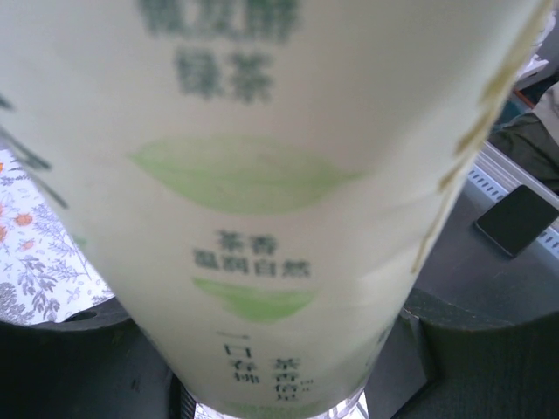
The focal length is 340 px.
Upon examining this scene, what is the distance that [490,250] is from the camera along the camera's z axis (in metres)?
0.529

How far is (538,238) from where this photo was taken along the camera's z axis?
545 millimetres

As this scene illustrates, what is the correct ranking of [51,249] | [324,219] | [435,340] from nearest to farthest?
[324,219] → [435,340] → [51,249]

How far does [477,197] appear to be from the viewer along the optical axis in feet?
1.947

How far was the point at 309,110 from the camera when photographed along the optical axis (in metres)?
0.037

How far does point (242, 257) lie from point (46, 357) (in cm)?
3.0

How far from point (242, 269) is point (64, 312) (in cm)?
45.8

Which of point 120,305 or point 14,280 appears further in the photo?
point 14,280

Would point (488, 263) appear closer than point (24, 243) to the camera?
No

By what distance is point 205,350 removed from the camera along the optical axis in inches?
2.69

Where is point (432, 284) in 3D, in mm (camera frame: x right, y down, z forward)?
(224, 106, 487)

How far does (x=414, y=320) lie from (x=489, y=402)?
0.078 feet

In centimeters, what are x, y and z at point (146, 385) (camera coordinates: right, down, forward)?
(-2.9, 4.0, 7.7)

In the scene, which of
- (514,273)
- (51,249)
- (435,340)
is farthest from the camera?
(514,273)

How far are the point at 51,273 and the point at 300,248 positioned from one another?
1.626ft

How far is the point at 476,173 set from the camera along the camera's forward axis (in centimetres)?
63.0

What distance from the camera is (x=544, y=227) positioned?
0.554 metres

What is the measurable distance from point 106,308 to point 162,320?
0.082 feet

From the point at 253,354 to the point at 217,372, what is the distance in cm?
1.4

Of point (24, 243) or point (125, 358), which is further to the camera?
point (24, 243)

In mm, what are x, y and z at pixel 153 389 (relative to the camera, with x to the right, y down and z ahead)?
(-29, 43, 81)

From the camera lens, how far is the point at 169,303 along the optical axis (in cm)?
5.8

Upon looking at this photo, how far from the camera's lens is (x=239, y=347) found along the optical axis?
65mm
